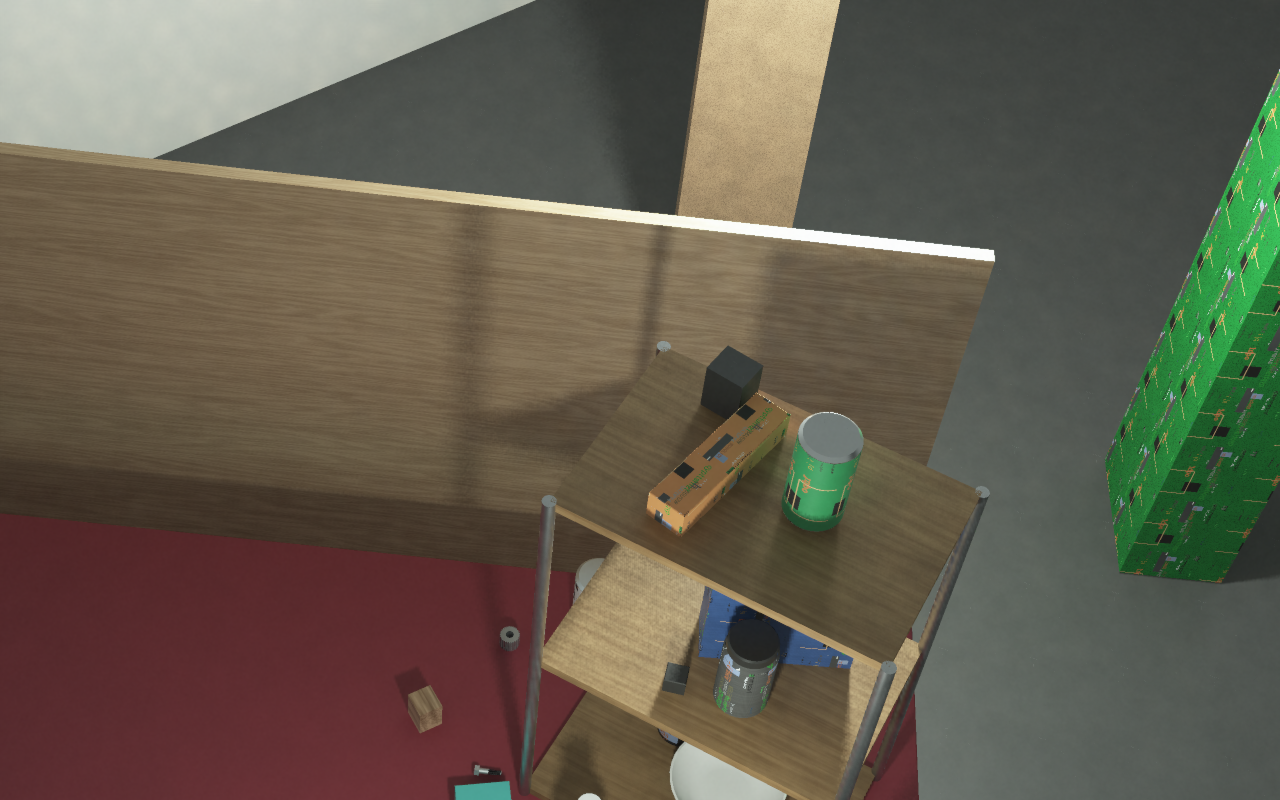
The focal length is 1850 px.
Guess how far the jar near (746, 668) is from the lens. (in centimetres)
203 centimetres
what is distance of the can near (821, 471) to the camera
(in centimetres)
183 centimetres
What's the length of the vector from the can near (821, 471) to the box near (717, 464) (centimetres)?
13 centimetres
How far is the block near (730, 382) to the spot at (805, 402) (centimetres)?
64 centimetres
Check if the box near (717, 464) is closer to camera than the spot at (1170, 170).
yep
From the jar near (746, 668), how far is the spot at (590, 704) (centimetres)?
47 centimetres
